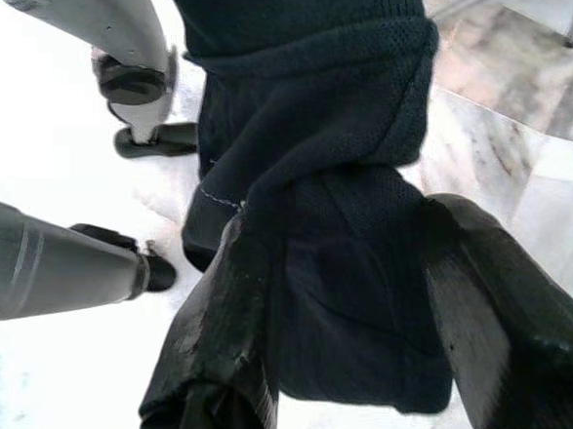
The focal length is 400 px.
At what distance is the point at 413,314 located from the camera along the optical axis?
0.094 meters

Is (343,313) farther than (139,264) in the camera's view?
No

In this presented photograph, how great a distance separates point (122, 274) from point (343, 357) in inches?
13.69

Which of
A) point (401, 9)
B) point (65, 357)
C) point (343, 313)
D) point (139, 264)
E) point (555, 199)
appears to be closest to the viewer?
point (401, 9)

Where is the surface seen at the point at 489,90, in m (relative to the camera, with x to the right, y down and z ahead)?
(0.504, -0.309, 0.966)

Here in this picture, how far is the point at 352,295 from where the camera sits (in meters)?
0.104

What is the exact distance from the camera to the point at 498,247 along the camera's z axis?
2.66 inches

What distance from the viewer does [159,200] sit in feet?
2.589

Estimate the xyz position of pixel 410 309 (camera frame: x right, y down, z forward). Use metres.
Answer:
(0.030, 0.023, 0.094)

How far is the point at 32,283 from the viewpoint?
0.291 m

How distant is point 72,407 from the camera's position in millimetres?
705

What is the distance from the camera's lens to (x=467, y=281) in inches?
2.65

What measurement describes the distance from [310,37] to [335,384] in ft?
0.321

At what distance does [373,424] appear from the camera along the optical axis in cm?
79.9

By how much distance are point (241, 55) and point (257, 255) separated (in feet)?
0.237

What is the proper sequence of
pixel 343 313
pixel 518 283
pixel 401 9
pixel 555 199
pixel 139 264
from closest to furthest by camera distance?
1. pixel 518 283
2. pixel 401 9
3. pixel 343 313
4. pixel 139 264
5. pixel 555 199

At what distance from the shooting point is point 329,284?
0.352 feet

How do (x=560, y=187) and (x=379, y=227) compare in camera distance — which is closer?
(x=379, y=227)

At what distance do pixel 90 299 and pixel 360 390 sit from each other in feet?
1.051

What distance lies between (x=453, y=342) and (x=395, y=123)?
0.047 metres

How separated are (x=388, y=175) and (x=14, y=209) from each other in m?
0.301

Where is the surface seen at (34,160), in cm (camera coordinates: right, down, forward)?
(-48.6, -10.4, 77.0)
